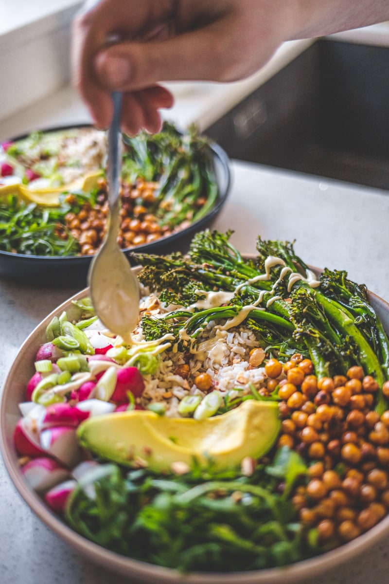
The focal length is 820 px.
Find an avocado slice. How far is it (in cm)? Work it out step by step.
Location: (183, 436)
Opposite edges: (79, 440), (278, 431)
Size in pixels = sqrt((278 - 79)**2 + (440 - 431)**2) = 199 px
True size ~ 10.4 cm
Distance from the camera = focal length * true size / size in pixels = 820 * 10.4 / 199 = 42.9 cm
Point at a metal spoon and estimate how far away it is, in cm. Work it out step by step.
Location: (111, 257)
Opposite edges: (113, 94), (114, 332)
Size in pixels = sqrt((114 - 113)**2 + (332 - 94)**2) = 238 px
True size ~ 14.0 cm
Distance from the camera = focal length * true size / size in pixels = 820 * 14.0 / 238 = 48.2 cm
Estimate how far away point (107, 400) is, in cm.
45.6
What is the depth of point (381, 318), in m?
0.51
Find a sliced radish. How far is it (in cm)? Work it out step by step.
Location: (44, 473)
Opposite edges: (21, 472), (69, 474)
Size in pixels = sqrt((69 - 21)**2 + (474 - 472)**2) = 48 px
True size ~ 2.5 cm
Distance from the camera = focal length * true size / size in pixels = 820 * 2.5 / 48 = 42.7 cm
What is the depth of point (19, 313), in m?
0.62
